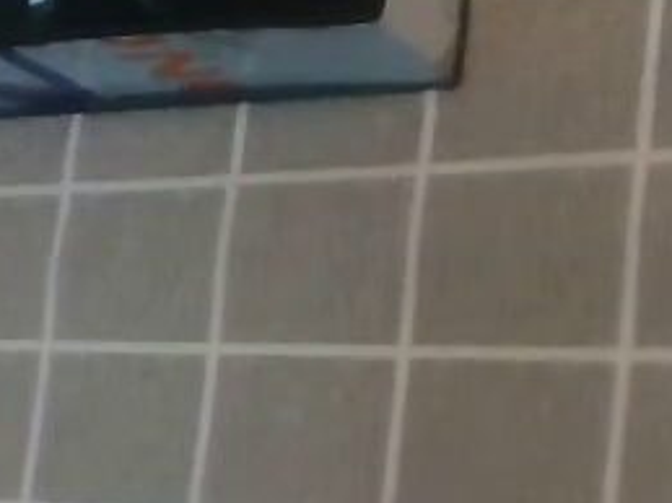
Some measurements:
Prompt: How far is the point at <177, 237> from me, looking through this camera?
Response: 367 millimetres.

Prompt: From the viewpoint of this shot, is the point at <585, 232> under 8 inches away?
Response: Nope.

